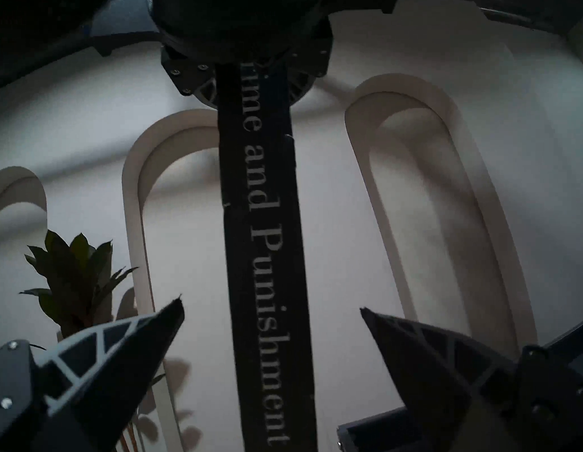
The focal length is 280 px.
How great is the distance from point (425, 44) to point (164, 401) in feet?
9.01

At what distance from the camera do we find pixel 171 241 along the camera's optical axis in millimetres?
1546

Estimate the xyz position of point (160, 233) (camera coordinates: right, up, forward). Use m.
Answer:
(-0.770, -0.043, 1.553)

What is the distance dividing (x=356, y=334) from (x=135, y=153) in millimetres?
1563

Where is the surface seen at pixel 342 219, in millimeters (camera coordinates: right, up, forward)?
(269, 36, 1440)

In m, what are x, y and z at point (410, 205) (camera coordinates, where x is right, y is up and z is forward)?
(0.733, 0.129, 1.689)

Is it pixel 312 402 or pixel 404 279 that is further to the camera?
pixel 404 279

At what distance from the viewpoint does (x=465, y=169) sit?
175.0 cm

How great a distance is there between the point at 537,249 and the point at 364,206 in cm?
109.8

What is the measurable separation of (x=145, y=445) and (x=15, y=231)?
1590 mm

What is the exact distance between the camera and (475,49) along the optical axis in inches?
71.60

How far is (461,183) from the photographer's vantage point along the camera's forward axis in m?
1.75

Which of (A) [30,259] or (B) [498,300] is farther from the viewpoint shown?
(B) [498,300]

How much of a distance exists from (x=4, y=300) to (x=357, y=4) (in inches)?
92.09

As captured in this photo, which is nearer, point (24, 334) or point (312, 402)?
point (312, 402)

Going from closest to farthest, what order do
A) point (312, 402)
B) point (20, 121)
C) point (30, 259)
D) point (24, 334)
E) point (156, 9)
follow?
point (156, 9)
point (312, 402)
point (30, 259)
point (24, 334)
point (20, 121)

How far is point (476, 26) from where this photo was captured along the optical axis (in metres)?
1.90

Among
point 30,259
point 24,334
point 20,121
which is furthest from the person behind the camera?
point 20,121

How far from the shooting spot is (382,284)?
136.9cm

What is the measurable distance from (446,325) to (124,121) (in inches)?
87.81

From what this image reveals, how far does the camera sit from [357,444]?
0.33 meters

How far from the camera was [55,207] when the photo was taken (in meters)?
1.35

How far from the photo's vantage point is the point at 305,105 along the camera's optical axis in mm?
1591
